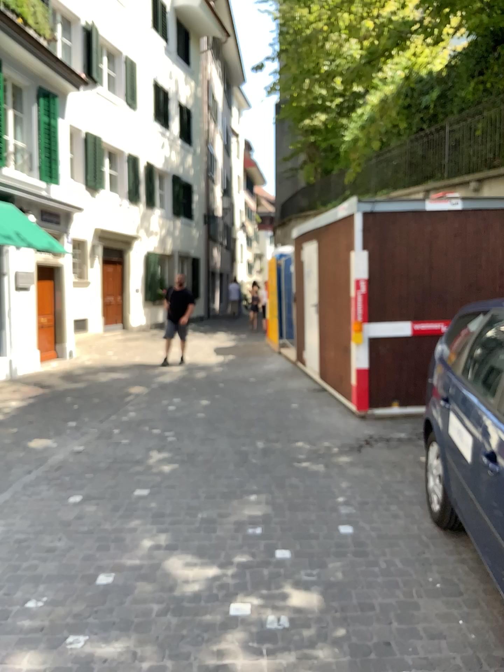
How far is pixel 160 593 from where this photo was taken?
9.62 ft

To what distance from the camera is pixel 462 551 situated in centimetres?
324

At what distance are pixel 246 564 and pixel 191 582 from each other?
1.12ft

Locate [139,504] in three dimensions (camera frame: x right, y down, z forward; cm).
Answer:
(-82, 122, 409)

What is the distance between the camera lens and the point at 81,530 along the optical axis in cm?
370

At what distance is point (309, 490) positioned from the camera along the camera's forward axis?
4.26 metres

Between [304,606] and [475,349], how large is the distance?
1628mm

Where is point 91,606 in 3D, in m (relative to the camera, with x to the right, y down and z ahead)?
(-0.80, 1.36, 2.84)

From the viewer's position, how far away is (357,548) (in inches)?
131

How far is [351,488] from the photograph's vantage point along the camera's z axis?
168 inches

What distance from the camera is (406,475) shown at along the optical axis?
14.6ft

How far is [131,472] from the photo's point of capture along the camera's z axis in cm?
473

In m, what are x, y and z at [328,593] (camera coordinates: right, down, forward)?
(0.38, 1.31, 2.88)

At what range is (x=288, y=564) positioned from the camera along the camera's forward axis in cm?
318
